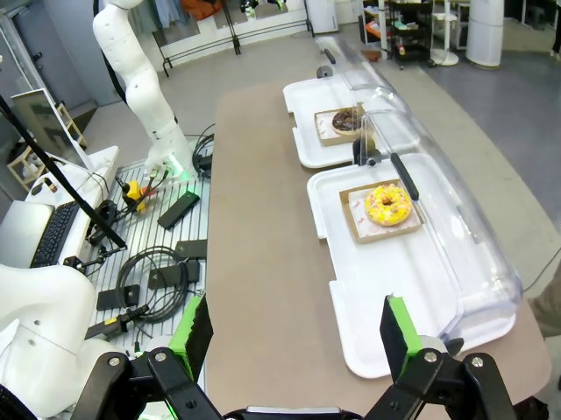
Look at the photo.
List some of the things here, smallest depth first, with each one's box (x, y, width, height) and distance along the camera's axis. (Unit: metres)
clear plastic lid: [360, 110, 162, 230], 0.326 m
white plastic tray: [308, 154, 207, 224], 0.532 m
brown cardboard box: [339, 179, 85, 64], 0.591 m
yellow frosted donut: [365, 184, 47, 43], 0.619 m
brown cardboard box: [314, 104, 51, 43], 0.787 m
computer monitor: [11, 88, 83, 83], 0.796 m
black keyboard: [31, 202, 49, 66], 0.908 m
white plastic tray: [283, 74, 136, 94], 0.985 m
white cylindrical bin: [466, 0, 38, 67], 2.174 m

